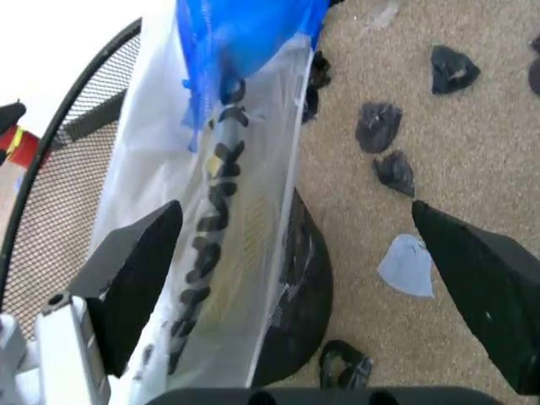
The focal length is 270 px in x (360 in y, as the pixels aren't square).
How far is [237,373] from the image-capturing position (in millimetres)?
165

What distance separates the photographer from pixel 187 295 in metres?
0.120

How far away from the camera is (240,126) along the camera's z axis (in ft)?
0.458

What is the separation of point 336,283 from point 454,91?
0.784 feet

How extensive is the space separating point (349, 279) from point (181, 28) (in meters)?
0.288

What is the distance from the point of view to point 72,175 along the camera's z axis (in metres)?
0.765

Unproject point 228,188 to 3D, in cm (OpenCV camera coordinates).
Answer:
(-1.9, -0.6, 13.1)

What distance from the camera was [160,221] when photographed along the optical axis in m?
0.100

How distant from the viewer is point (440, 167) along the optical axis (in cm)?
33.2

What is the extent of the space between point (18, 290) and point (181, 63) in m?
0.901

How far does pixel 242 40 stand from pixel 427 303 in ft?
0.928

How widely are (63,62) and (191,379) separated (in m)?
0.680

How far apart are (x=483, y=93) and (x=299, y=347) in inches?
12.87

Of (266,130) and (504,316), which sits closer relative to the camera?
(504,316)

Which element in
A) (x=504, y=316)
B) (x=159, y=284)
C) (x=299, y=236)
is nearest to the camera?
(x=504, y=316)

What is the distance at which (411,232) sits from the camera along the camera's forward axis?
32.6 cm

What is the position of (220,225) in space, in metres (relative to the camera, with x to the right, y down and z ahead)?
(-0.022, 0.007, 0.127)

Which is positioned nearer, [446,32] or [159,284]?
[159,284]

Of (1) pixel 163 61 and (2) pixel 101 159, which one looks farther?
(2) pixel 101 159

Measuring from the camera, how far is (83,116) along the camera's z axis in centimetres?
72.4

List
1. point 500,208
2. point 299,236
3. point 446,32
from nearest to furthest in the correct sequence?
1. point 299,236
2. point 500,208
3. point 446,32

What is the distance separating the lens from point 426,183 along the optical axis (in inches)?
13.21

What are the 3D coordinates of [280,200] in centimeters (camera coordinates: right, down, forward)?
(0.9, -0.2, 18.3)
